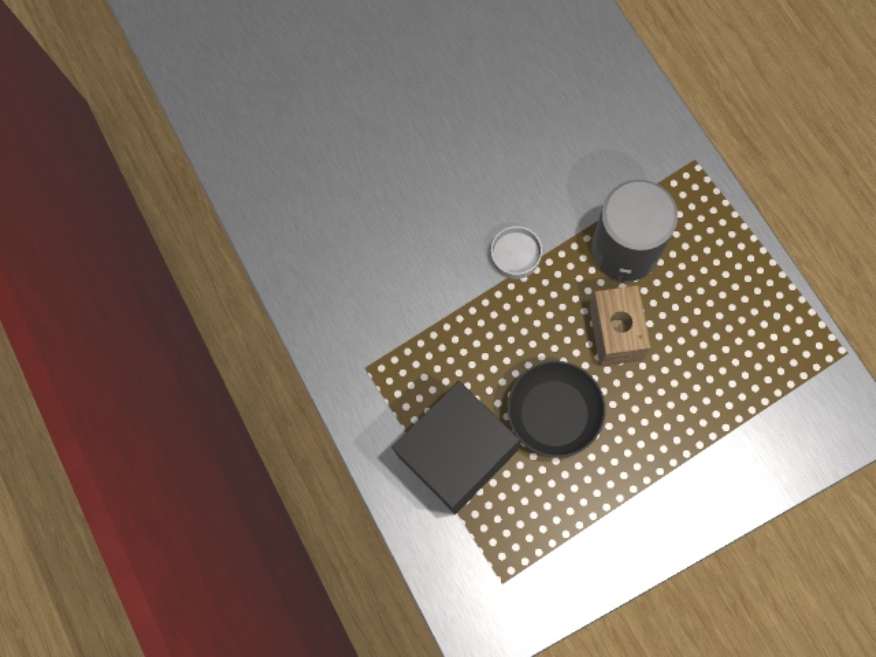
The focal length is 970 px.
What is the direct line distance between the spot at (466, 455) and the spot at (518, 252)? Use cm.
24.8 cm.

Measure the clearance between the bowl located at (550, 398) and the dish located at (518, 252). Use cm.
10.4 cm.

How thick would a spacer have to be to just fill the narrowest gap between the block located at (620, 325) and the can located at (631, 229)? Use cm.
2.0 cm.

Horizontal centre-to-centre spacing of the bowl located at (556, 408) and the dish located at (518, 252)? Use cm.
18.0 cm.

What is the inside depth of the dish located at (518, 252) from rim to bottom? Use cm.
1.4 cm.

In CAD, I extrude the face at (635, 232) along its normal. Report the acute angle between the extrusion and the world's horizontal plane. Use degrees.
90°.

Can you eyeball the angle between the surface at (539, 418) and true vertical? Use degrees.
90°.

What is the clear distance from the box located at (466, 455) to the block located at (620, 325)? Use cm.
12.5 cm.

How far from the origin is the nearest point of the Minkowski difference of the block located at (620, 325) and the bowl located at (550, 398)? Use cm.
2.2 cm.

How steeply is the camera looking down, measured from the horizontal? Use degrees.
75°.

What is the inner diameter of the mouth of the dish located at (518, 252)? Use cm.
5.2 cm.

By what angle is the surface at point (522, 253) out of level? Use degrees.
0°.

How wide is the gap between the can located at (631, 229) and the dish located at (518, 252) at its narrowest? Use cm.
5.4 cm.

